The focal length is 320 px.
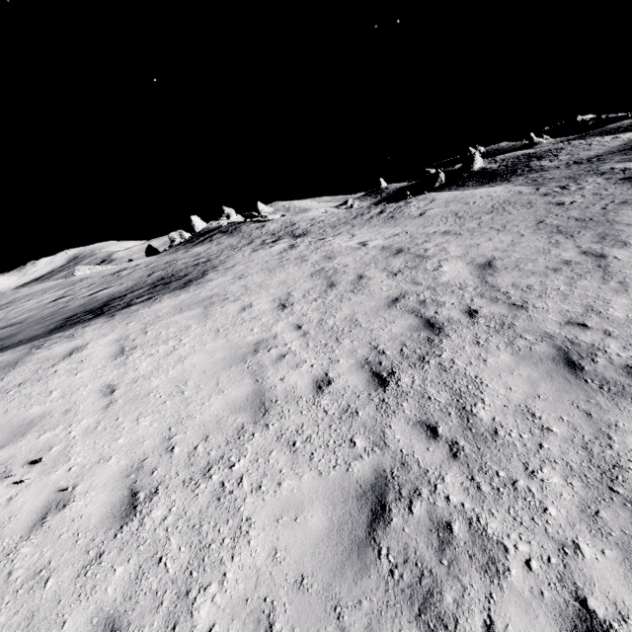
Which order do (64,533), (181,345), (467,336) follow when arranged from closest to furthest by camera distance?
1. (64,533)
2. (467,336)
3. (181,345)

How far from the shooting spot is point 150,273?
19.8m

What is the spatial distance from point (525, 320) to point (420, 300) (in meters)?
2.45

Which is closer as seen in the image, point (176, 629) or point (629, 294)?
point (176, 629)

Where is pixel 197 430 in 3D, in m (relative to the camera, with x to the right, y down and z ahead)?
(-1.91, 1.83, 5.07)

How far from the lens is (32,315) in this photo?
1599cm

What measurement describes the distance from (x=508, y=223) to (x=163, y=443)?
1614 cm

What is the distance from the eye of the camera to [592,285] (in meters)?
7.45

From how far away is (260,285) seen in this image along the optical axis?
36.3 ft

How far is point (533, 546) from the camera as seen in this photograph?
312 cm

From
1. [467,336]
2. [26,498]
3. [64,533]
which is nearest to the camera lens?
[64,533]

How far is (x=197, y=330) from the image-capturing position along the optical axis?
26.5ft

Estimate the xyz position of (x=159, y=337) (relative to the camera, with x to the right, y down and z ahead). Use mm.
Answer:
(-3887, 527, 7848)

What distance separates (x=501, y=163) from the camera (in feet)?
173

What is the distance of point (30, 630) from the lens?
3.04 metres

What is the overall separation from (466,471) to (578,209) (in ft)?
51.3

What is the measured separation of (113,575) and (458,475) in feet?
13.2

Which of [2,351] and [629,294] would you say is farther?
[2,351]

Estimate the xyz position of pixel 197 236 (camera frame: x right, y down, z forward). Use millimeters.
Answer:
(-15463, -10416, 41406)

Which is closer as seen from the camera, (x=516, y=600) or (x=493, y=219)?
(x=516, y=600)

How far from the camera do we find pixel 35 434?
530 cm

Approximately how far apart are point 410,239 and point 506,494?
13846 mm

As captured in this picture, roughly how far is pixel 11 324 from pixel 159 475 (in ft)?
53.1
